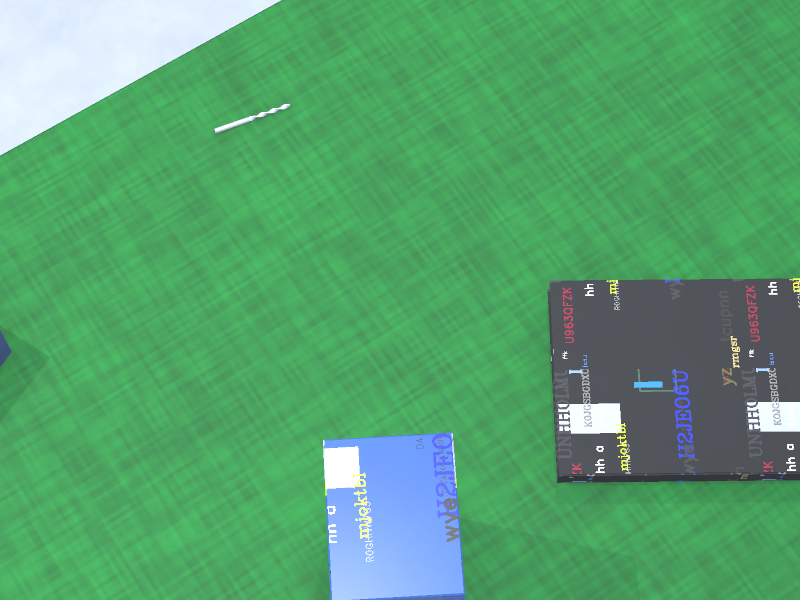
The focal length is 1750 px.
(1) The spot at pixel x=627, y=467 — depth?
a. 3929 mm b. 2045 mm c. 1064 mm d. 554 mm
Solution: c.
(2) the depth at the spot at pixel x=642, y=418?
a. 1077 mm b. 610 mm
Solution: a.
(3) For this image, determine the depth of the spot at pixel x=88, y=177.
a. 1154 mm b. 351 mm c. 636 mm d. 2093 mm
Solution: a.
(4) Checking: how far is the spot at pixel x=261, y=250 from my camera right now?
a. 236 mm b. 1134 mm c. 517 mm d. 2489 mm
Solution: b.
(5) At what distance from the camera does the spot at pixel x=145, y=454 appear?
a. 1526 mm b. 2157 mm c. 764 mm d. 1080 mm
Solution: d.
(6) Give me the depth of the spot at pixel x=533, y=6.
a. 2552 mm b. 271 mm c. 1208 mm d. 572 mm
Solution: c.
(7) For this image, determine the depth of the spot at pixel x=654, y=383.
a. 1086 mm b. 676 mm
Solution: a.
